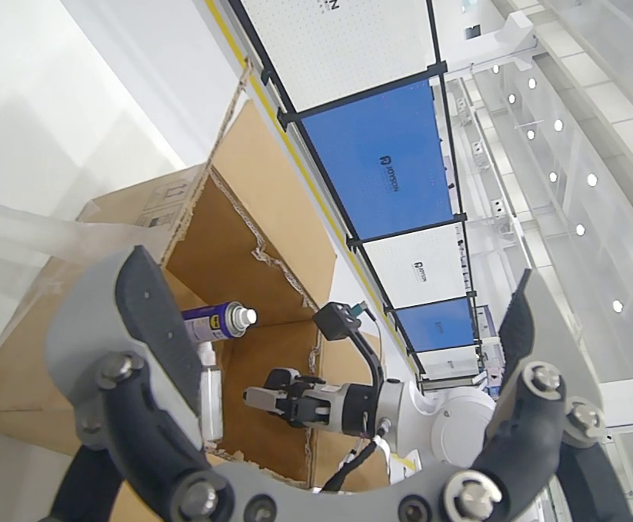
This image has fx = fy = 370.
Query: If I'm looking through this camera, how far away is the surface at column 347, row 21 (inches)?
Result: Around 82.9 inches.
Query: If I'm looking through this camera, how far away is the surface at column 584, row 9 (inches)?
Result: Around 203.6 inches.
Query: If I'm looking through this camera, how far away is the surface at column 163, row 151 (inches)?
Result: Around 21.5 inches.
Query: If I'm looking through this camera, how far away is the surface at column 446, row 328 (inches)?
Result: Around 189.3 inches.
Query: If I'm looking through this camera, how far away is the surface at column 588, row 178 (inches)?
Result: Around 218.4 inches.
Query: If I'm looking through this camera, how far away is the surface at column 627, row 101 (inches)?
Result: Around 192.1 inches.
